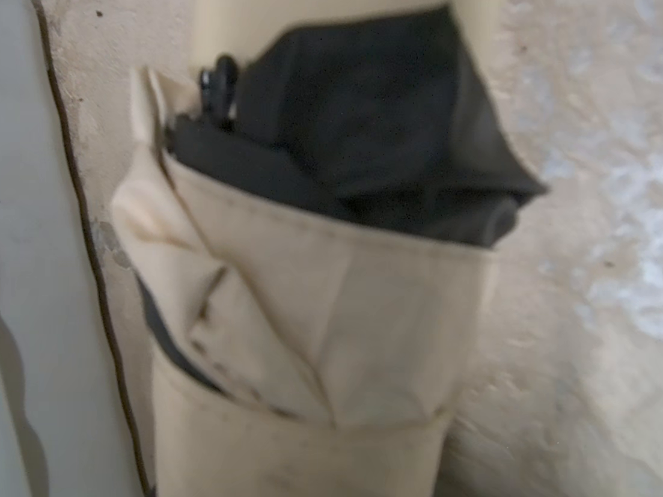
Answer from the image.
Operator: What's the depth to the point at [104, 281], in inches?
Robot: 5.8 inches.
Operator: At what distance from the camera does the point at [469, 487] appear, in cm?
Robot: 9.1 centimeters.
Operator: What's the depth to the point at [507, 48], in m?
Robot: 0.077 meters.
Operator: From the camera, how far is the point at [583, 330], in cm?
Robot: 7.9 centimeters.
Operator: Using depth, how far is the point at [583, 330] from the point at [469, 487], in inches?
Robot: 1.6 inches.
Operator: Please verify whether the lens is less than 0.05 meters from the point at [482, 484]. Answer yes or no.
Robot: No.
